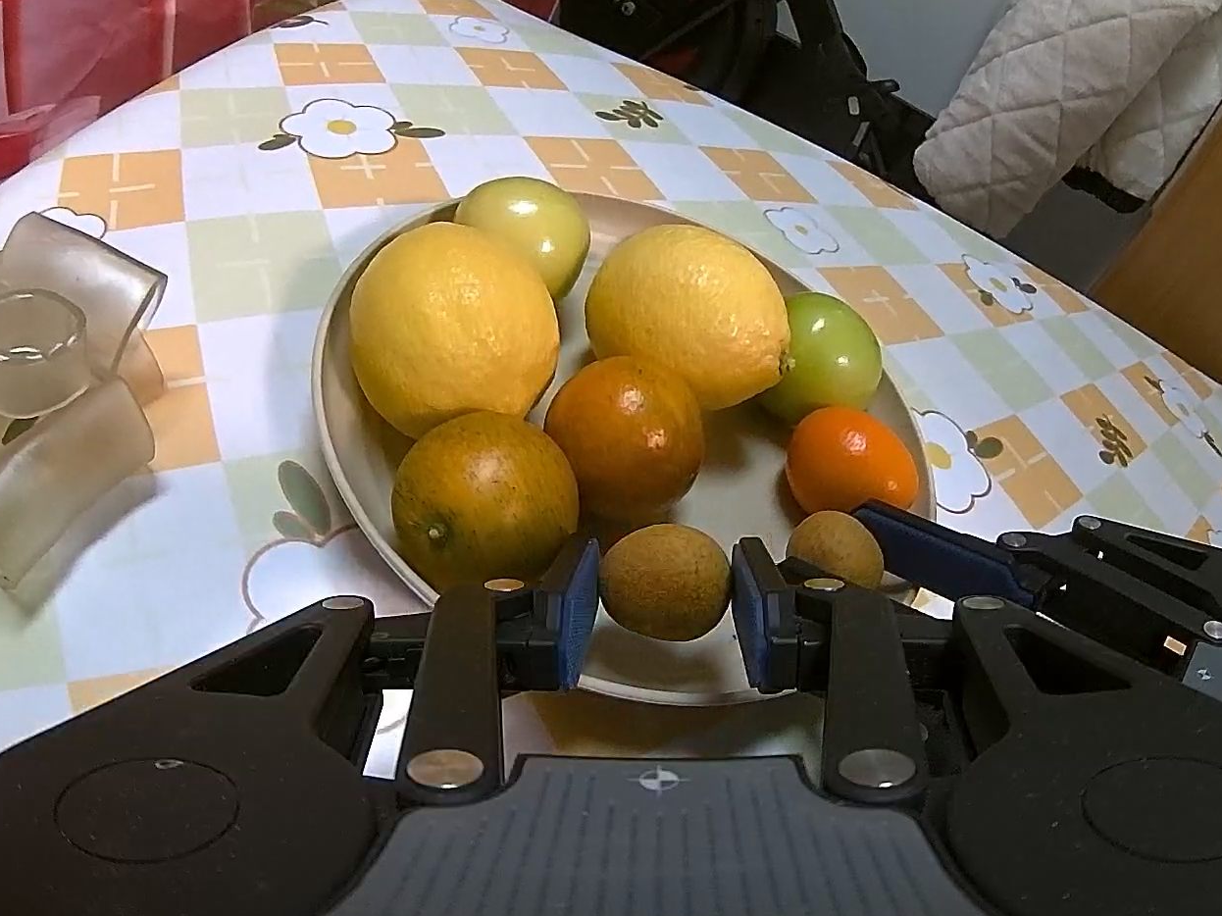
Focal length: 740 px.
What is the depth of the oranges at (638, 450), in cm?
19.0
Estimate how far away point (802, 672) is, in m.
0.10
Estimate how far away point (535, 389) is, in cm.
18.3
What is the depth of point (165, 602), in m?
0.14
